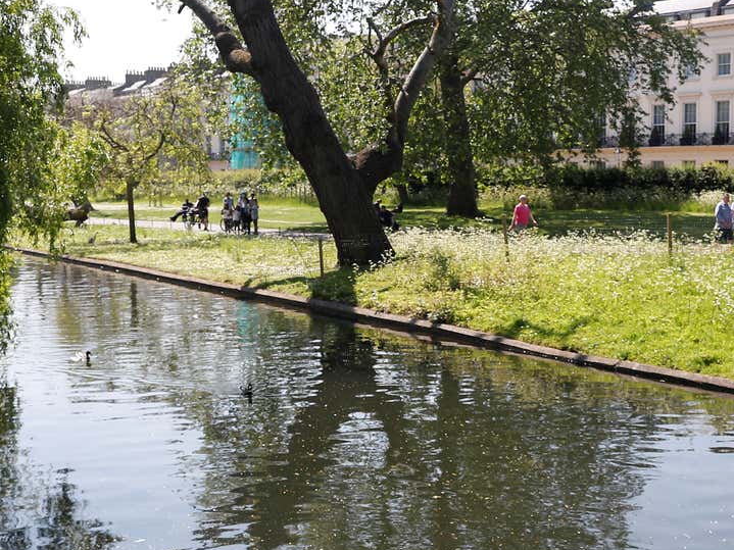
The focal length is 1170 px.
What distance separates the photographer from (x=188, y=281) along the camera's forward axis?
26956 millimetres

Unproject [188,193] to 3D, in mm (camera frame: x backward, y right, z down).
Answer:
(-48667, -7320, -3334)

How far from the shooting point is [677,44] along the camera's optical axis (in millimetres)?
37128

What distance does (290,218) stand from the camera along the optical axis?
4942 cm

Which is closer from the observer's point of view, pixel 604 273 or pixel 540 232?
pixel 604 273

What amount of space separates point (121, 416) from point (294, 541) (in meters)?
4.86

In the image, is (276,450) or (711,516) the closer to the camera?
(711,516)

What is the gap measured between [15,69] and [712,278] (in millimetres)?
10977

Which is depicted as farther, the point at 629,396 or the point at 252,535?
the point at 629,396

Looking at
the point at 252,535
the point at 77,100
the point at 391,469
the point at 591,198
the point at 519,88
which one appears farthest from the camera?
the point at 77,100

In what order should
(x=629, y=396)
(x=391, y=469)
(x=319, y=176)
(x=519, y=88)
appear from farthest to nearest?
(x=519, y=88) → (x=319, y=176) → (x=629, y=396) → (x=391, y=469)

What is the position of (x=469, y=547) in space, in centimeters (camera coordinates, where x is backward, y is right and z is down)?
(-809, 71, 190)

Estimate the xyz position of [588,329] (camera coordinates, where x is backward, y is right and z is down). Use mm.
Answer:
(-16755, 3188, 780)

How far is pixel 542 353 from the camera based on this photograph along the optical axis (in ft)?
53.5

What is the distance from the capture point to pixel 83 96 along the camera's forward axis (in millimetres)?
58394

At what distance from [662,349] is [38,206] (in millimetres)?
7915

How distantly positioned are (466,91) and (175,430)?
30.4 meters

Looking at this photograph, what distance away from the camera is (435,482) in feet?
32.0

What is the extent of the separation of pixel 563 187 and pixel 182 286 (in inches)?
908

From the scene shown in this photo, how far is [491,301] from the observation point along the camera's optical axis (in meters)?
19.2

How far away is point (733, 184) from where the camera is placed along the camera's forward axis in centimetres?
4469

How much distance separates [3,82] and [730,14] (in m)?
62.0

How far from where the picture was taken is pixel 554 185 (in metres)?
46.3
